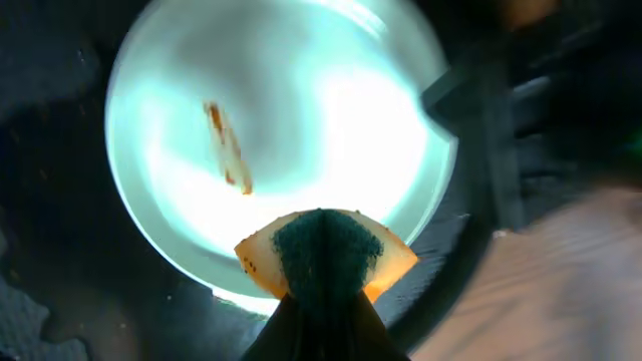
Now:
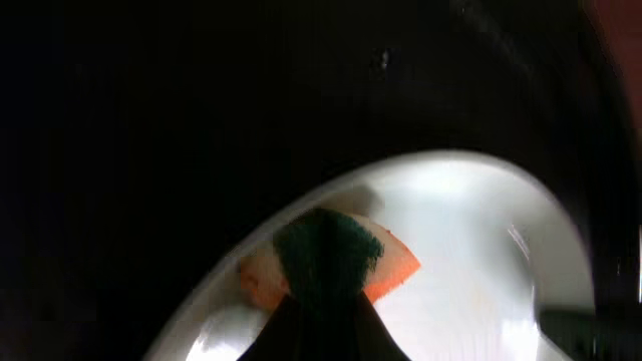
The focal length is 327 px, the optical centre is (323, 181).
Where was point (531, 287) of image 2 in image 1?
[407, 83]
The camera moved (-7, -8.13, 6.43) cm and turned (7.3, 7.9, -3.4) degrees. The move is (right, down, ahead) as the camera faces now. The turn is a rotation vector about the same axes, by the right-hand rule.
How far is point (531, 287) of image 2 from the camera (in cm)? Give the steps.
In image 1: (407, 83)
Lens distortion: small
With the camera's turn undone = (407, 83) rotated by (-7.3, -7.9, 3.4) degrees = (363, 132)
Shift in x = 363 - 531 = -168 px
Pixels from centre = 363 - 323 = 40 px
Depth = (focal length * move right - pixels from centre * move ahead) / shift = (327 * (-7) - 40 * 6.43) / (-168) = (-2289 - 257.2) / (-168) = -2546.2 / (-168) = 15.2 cm
